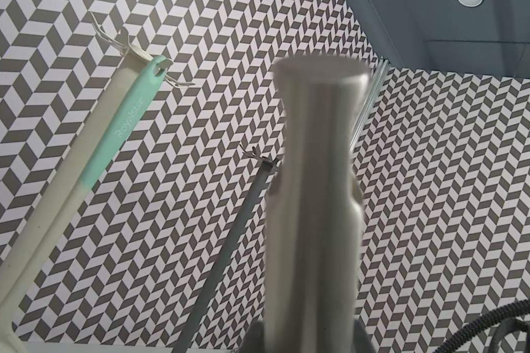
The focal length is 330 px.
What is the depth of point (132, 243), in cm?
64.2
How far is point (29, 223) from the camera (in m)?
0.261
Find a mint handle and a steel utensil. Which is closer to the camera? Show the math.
Mint handle: at (112, 136), depth ≈ 27.2 cm
Steel utensil: at (317, 179), depth ≈ 5.9 cm
Compare the depths: 5.9 < 27.2
Closer to the camera: steel utensil
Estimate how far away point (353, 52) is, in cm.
106.1
